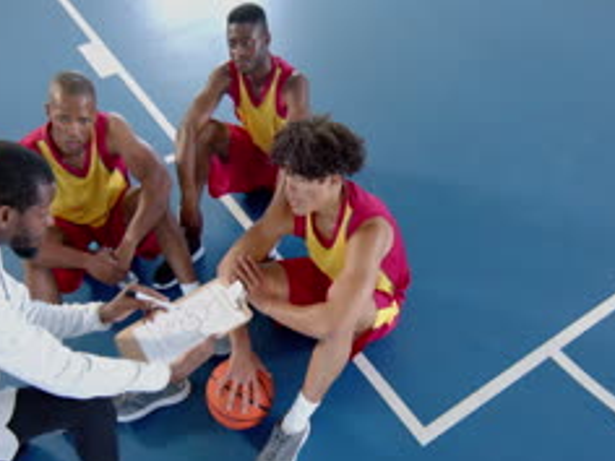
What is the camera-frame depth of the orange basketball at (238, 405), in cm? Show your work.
Opposite edges: (229, 359), (229, 429)
True span across the view ≈ 29.0 cm
Apparent span = 429 - 359 = 70 px
Focal length ≈ 670 px
Depth = focal length × true span / apparent span = 670 × 29.0 / 70 = 277.6 cm
